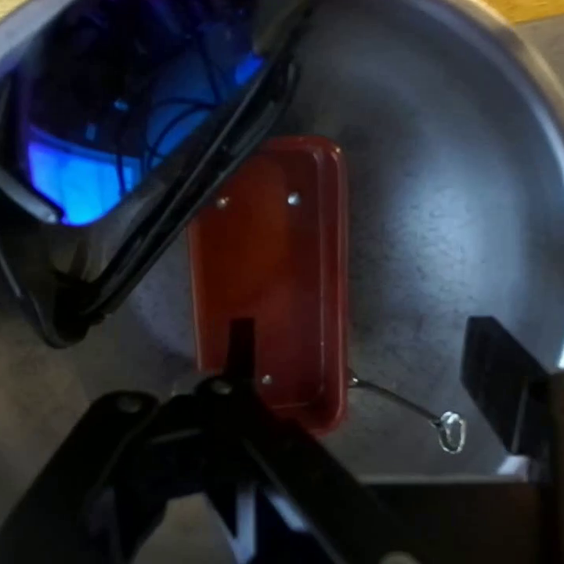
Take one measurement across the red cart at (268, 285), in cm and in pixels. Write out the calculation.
Actual size ≈ 5.4 cm
Edges: (192, 286), (346, 285)
Apparent size = √((346 − 192)² + (286 − 285)²) = 154 px
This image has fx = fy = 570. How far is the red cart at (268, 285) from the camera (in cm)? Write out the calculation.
Distance = focal length × actual size ÷ apparent size = 570 × 5.4 ÷ 154 = 20.0 cm
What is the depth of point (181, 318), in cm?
22.8
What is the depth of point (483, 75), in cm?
15.1
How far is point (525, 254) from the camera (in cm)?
18.6
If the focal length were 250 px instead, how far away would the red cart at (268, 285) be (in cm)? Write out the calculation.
Distance = focal length × actual size ÷ apparent size = 250 × 5.4 ÷ 154 = 8.8 cm
